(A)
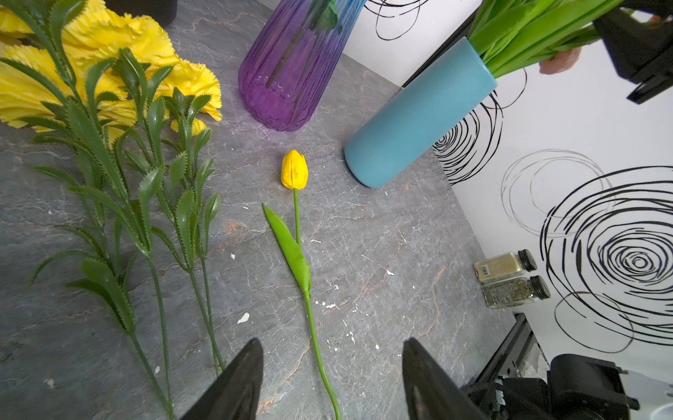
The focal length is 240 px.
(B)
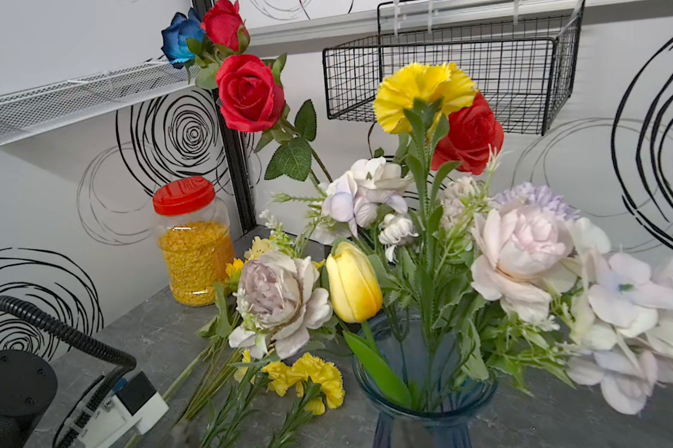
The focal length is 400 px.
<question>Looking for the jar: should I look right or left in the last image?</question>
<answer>left</answer>
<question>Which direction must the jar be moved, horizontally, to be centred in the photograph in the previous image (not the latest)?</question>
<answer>left</answer>
